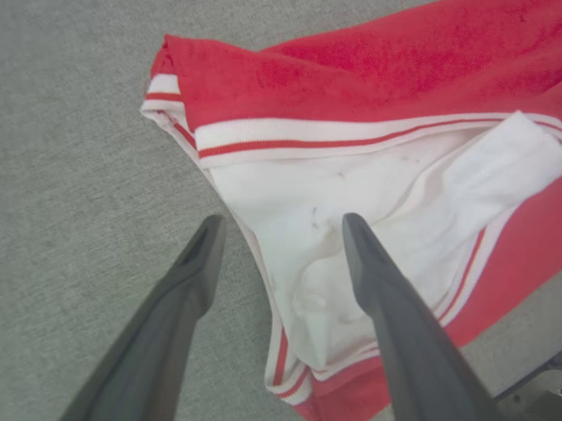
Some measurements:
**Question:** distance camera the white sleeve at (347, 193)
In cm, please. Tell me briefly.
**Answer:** Around 13.2 centimeters.

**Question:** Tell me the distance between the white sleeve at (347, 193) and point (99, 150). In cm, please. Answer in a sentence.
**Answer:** The distance is about 12.1 centimeters.

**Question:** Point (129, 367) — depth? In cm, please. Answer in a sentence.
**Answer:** That's 6.1 centimeters.

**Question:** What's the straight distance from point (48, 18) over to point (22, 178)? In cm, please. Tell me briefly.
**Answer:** Just about 9.3 centimeters.

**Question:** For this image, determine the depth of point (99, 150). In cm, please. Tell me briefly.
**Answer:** Roughly 14.9 centimeters.

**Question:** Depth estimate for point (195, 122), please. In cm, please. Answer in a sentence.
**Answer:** The depth is 12.9 centimeters.

